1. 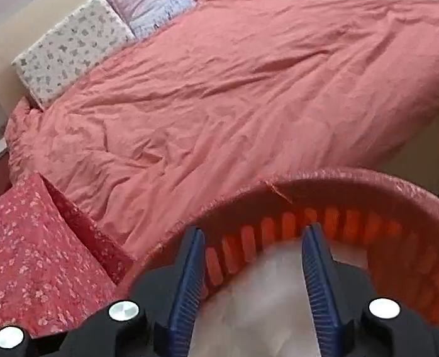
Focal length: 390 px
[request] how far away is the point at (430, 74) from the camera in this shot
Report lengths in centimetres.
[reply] 71.3
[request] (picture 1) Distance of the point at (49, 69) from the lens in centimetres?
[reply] 189.2
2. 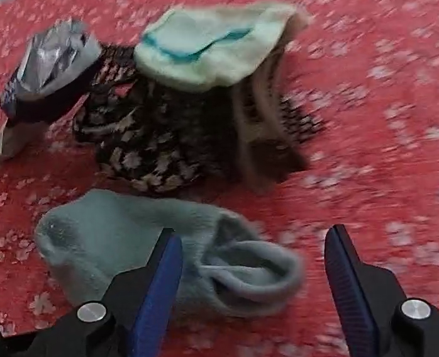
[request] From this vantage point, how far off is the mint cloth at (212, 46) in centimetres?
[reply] 16.3
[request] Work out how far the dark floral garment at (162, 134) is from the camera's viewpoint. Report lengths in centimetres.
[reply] 16.7
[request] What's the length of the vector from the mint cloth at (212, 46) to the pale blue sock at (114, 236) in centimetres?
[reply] 9.0
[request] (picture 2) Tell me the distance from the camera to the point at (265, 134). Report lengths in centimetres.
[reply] 14.8
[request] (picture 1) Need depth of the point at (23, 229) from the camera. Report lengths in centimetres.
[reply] 42.9
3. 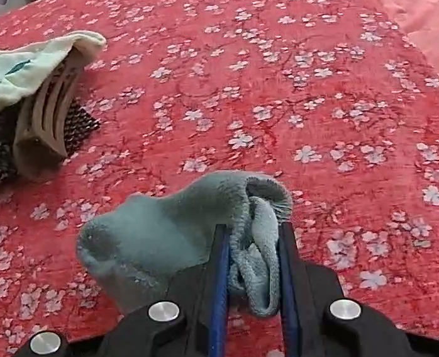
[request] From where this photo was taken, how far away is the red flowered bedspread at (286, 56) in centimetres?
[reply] 23.4
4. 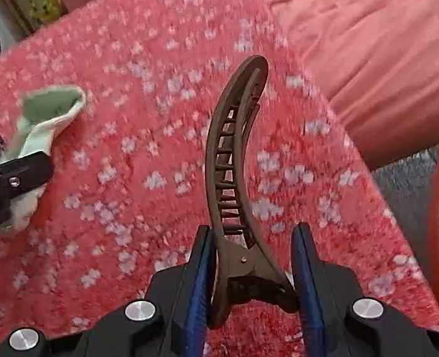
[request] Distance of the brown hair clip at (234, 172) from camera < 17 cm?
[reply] yep
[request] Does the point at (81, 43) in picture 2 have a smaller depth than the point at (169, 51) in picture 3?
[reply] yep
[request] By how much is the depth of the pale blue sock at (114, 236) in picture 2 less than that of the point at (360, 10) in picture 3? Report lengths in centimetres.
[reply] 10.4
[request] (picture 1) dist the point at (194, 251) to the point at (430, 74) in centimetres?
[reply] 79.1
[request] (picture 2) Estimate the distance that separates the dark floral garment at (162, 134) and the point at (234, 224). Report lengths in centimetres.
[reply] 5.2
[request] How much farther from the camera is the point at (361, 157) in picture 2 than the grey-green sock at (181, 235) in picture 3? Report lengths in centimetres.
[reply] 5.3
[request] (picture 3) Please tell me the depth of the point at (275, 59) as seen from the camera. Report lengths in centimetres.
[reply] 23.5
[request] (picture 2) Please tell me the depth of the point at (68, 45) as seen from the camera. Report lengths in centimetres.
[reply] 16.5
